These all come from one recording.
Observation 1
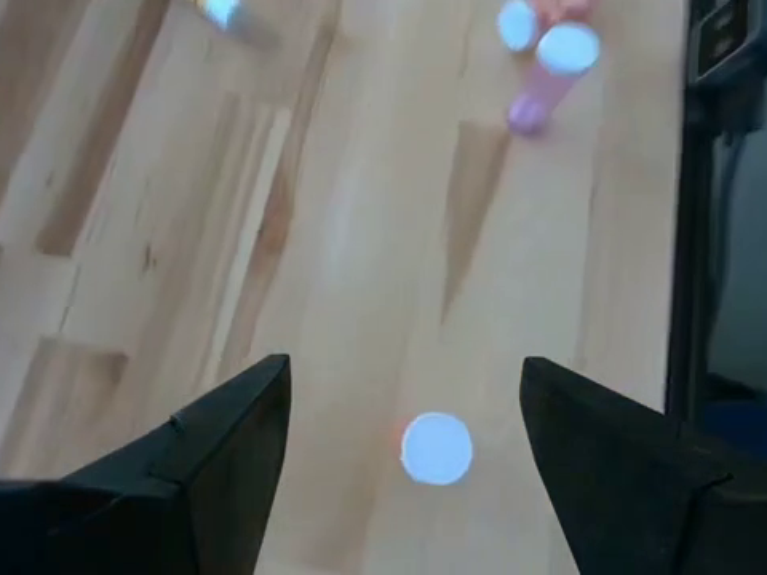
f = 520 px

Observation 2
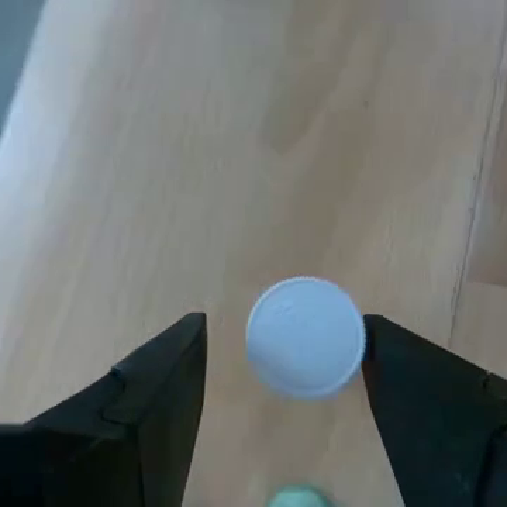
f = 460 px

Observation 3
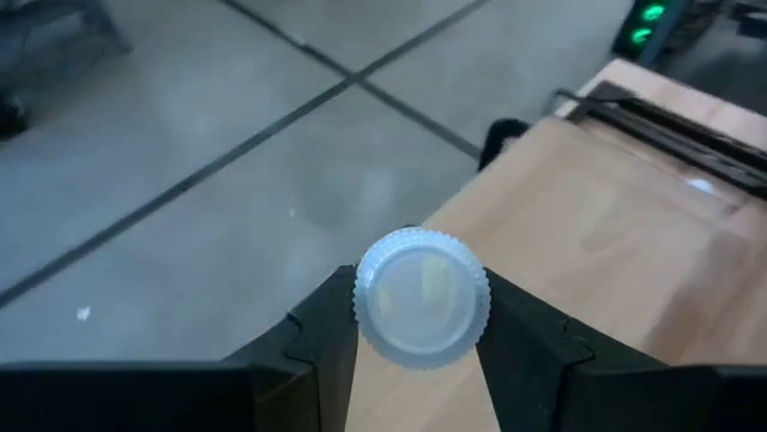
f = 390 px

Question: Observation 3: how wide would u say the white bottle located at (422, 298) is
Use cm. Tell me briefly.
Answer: About 3.1 cm across.

